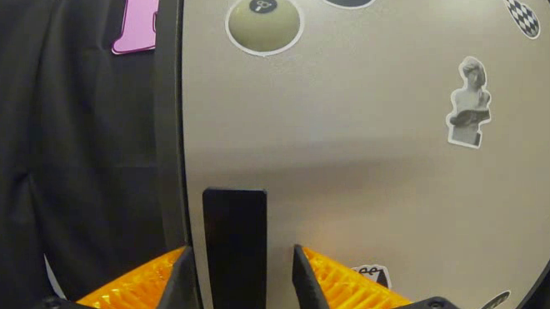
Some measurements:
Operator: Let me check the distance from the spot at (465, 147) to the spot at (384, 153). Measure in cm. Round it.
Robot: My estimate is 6 centimeters.
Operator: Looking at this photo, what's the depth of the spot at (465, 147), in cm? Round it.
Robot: Roughly 14 centimeters.
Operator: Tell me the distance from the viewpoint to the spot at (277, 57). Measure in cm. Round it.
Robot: It's roughly 14 centimeters from the lens.
